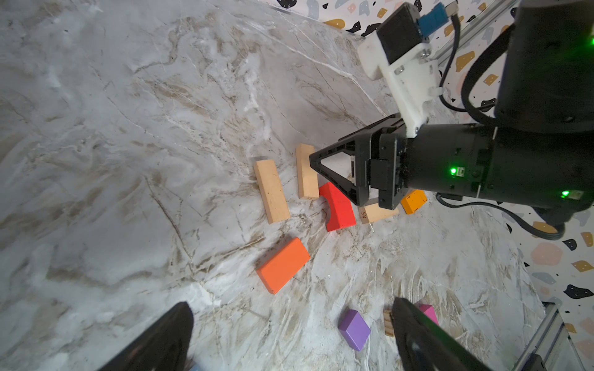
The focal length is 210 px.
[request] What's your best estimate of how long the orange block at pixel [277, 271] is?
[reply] 2.4 inches
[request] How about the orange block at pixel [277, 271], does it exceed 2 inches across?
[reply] no
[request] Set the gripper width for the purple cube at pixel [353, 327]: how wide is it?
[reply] 1.3 inches
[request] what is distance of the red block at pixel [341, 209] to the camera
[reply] 11.0 inches
